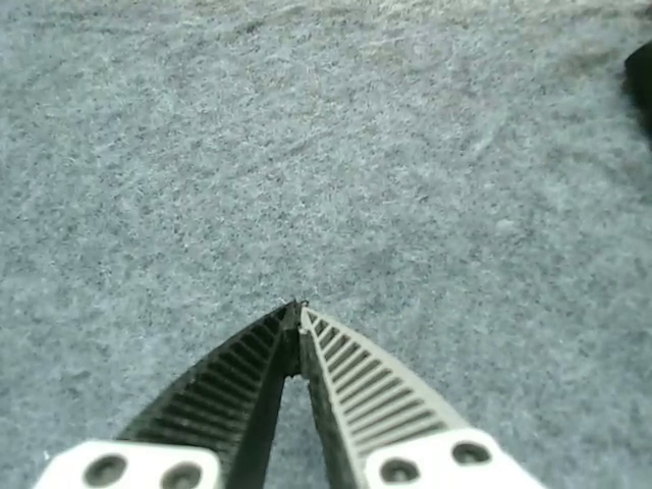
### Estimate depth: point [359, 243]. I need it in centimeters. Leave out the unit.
14.4

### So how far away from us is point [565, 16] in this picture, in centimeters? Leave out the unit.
14.9

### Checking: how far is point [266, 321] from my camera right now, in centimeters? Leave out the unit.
12.1

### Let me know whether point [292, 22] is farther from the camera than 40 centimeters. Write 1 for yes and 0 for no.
0

